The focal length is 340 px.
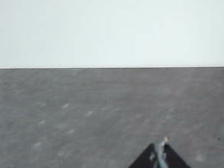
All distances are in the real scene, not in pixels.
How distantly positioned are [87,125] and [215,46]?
35.5 cm

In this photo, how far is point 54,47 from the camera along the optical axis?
0.973 m

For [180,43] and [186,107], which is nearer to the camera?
[186,107]

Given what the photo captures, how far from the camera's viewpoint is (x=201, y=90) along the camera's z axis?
2.345 feet

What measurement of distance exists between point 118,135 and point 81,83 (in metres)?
0.271

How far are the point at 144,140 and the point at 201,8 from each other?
13.62 inches

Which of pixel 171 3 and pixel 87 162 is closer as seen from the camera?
pixel 87 162

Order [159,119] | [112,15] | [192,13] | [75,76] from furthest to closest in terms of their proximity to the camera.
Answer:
1. [75,76]
2. [112,15]
3. [192,13]
4. [159,119]

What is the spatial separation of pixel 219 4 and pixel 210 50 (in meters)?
0.111

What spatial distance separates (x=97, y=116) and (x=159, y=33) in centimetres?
26.7

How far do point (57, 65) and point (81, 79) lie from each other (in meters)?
0.138

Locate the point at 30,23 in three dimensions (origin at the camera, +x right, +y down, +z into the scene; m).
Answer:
(-0.220, -0.165, 0.967)

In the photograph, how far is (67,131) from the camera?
2.258 feet

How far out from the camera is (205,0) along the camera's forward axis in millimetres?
744

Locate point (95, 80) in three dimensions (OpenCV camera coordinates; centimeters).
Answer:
(-4.1, -0.9, 87.1)

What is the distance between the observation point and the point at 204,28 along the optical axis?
2.542ft

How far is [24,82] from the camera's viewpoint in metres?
0.953

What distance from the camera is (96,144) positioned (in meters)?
0.627

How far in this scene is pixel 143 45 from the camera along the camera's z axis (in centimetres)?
86.0

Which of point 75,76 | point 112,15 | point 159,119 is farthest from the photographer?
point 75,76

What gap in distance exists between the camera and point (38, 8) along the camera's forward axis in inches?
36.69

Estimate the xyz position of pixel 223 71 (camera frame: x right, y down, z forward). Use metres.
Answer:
(0.262, -0.029, 0.770)
